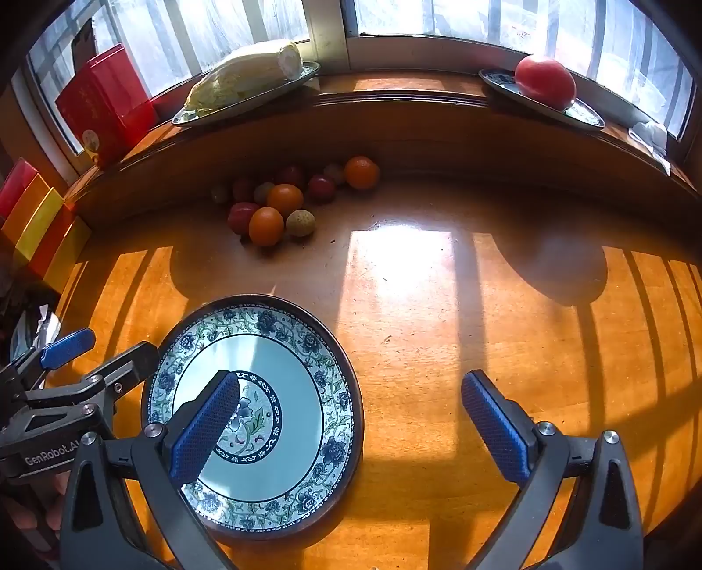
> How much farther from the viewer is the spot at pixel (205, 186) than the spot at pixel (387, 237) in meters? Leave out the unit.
0.064
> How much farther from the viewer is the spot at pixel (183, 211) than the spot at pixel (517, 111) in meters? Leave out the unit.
0.117
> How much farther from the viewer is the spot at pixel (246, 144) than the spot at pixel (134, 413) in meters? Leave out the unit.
0.071
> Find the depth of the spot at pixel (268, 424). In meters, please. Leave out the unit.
0.159
